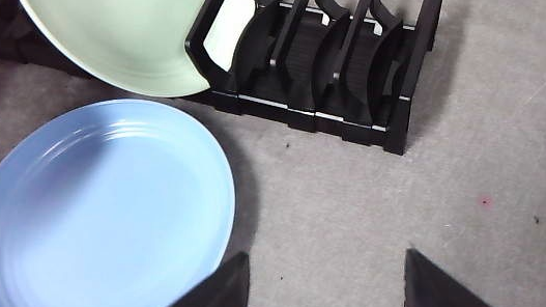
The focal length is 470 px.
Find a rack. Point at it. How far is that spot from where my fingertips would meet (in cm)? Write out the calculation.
Where the fingertips would meet: pixel (328, 266), depth ≈ 12.3 cm
Rack: pixel (321, 67), depth ≈ 39.1 cm
Ahead = object depth - fingertip depth = 39.1 - 12.3 = 26.8 cm
Right of the fingertips ≈ -0.3 cm
Down from the fingertips ≈ -10.2 cm
Straight-line distance = sqrt(ahead^2 + right^2 + down^2) = sqrt(26.8^2 + (-0.3)^2 + (-10.2)^2) = 28.7 cm
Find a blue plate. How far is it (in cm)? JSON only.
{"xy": [110, 204], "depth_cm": 36.5}
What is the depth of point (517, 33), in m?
0.411
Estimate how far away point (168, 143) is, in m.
0.383
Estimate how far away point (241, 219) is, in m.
0.358
